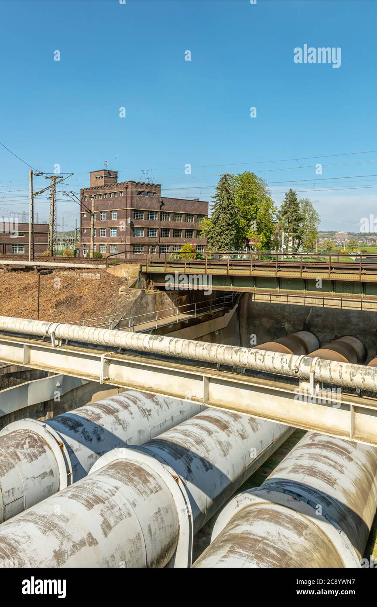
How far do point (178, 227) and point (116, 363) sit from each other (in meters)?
59.4

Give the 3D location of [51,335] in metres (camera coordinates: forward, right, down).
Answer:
(9.36, -3.03, 0.70)

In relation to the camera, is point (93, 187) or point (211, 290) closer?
point (211, 290)

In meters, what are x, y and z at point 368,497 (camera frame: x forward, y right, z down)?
(10.21, 4.34, 4.68)

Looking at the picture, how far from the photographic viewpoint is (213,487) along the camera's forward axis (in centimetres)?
1054

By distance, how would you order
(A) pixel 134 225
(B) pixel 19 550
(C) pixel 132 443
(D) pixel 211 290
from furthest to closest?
(A) pixel 134 225
(D) pixel 211 290
(C) pixel 132 443
(B) pixel 19 550

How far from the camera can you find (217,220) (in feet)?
169

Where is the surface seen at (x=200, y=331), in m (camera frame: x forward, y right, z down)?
(27.67, 0.81, 1.82)

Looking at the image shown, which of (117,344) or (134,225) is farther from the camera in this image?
(134,225)

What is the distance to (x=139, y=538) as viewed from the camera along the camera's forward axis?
781 cm

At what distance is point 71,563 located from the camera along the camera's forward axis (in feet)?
22.4

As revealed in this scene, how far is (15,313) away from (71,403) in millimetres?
9133

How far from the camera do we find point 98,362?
29.6ft

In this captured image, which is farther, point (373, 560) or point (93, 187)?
point (93, 187)

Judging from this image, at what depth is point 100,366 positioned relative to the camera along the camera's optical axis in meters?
8.98

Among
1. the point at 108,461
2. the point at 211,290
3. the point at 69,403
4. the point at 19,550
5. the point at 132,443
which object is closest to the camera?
the point at 19,550

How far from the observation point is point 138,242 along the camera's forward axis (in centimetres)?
6275

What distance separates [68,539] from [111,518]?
0.91 m

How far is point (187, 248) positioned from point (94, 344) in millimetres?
38876

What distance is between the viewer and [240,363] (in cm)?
746

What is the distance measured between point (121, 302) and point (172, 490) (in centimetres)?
1592

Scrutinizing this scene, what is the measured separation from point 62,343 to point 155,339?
8.05ft

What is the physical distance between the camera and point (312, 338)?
1064 inches
